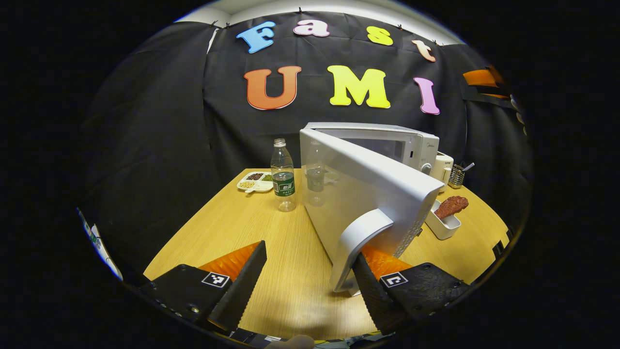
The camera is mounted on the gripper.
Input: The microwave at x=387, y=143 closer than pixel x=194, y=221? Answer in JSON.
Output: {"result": false}
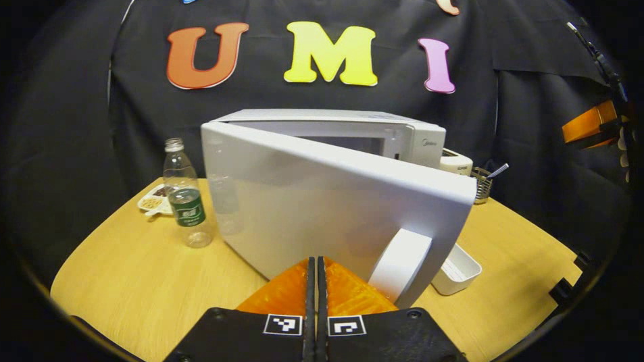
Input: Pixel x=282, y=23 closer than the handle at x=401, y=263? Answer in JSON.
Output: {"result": false}
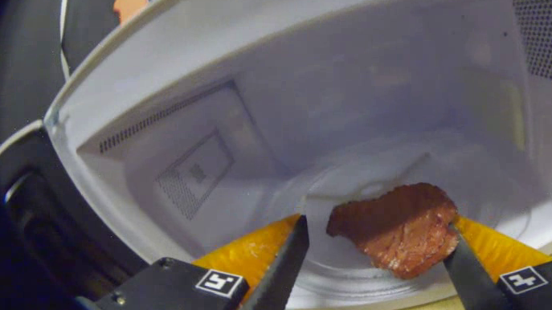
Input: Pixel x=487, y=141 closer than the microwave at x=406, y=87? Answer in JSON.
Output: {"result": true}
